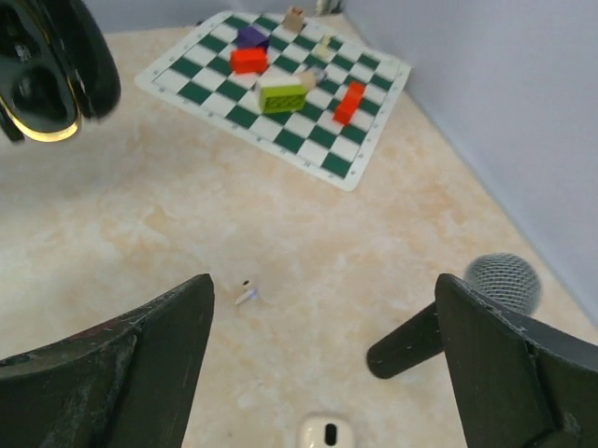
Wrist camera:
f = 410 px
The additional distance from the camera to the spot at pixel (x=545, y=206), beyond the spot at pixel (x=116, y=294), is 14.8cm.
The camera's distance to the spot at pixel (x=493, y=369) is greater than its distance to the spot at pixel (x=594, y=376) by 3.5cm.
Seen from the camera, the spot at pixel (x=360, y=39) lies at a depth of 77.1cm.
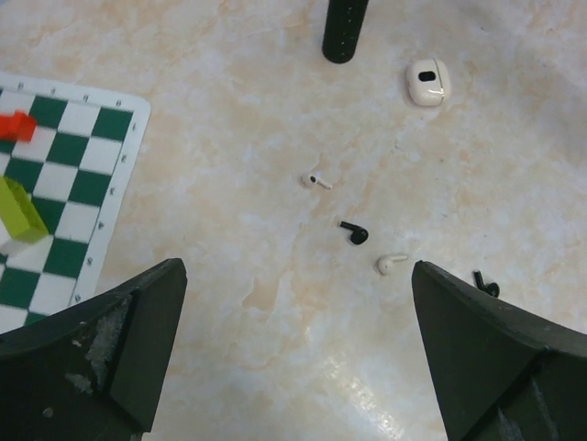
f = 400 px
The camera's distance to the spot at pixel (x=460, y=116) is greater than its distance to the spot at pixel (x=85, y=322) by 35.4cm.
Seen from the camera, the spot at pixel (x=295, y=72) lies at a depth of 44.9cm.
